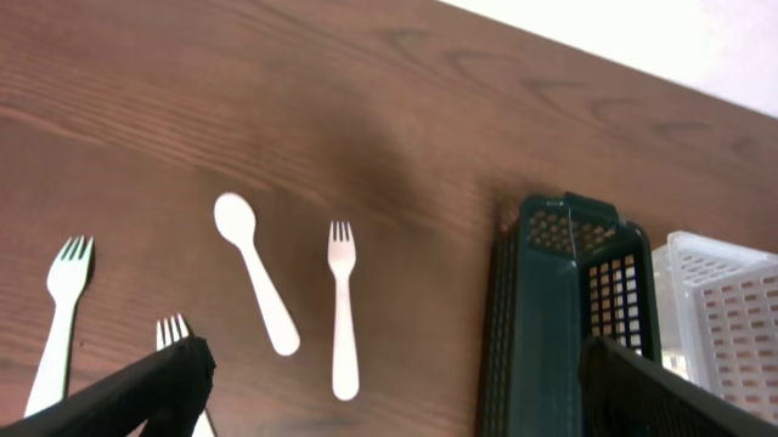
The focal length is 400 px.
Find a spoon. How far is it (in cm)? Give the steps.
Location: (234, 214)
Edge pixels: (223, 195), (296, 350)
Span in pixels = √((296 - 223)² + (350 - 195)²) = 171 px
Real span ≈ 15.7 cm
Depth = focal length · real span / span in pixels = 400 · 15.7 / 171 = 36.7 cm
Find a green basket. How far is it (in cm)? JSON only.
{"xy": [571, 277], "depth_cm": 41.8}
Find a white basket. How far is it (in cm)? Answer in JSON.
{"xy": [714, 274], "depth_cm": 40.8}
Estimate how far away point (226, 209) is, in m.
0.363
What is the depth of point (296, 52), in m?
0.455
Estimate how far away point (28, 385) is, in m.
0.287
